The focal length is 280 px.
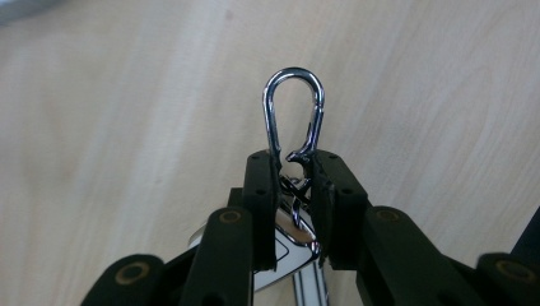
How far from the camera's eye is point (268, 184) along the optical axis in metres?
0.08

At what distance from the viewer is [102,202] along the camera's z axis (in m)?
0.16

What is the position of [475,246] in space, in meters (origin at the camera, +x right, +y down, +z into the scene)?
(0.118, 0.054, 0.158)

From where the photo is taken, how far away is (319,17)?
0.14 meters

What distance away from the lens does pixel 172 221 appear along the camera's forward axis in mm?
158

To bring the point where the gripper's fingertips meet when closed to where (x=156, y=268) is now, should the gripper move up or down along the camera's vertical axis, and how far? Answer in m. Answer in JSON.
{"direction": "down", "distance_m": 0.017}

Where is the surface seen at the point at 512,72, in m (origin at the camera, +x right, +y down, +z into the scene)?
(0.125, -0.042, 0.141)

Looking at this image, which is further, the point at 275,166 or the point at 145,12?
the point at 145,12

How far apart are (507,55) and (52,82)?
0.24 metres

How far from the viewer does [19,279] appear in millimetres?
167

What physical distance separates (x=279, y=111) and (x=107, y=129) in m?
0.09

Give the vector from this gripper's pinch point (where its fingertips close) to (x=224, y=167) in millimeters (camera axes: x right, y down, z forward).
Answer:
(-35, 0, 39)

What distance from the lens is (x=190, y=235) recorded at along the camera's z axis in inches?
6.28

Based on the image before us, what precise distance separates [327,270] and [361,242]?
0.10m

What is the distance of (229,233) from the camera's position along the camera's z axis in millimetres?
65

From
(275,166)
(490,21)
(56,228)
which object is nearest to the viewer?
(275,166)

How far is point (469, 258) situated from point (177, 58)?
0.20m

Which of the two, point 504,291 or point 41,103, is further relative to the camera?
point 41,103

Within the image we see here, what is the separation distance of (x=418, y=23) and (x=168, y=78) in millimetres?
131

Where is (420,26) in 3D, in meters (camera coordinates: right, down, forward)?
(0.076, -0.064, 0.138)

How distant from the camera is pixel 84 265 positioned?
165 mm

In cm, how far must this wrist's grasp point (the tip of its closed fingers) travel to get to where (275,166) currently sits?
2.0

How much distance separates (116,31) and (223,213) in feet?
0.41

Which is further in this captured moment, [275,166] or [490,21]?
[490,21]

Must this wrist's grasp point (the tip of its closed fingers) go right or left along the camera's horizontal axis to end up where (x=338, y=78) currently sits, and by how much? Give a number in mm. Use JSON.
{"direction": "right", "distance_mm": 26}

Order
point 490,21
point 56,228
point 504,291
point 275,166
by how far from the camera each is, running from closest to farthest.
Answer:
point 504,291
point 275,166
point 490,21
point 56,228

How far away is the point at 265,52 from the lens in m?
0.14
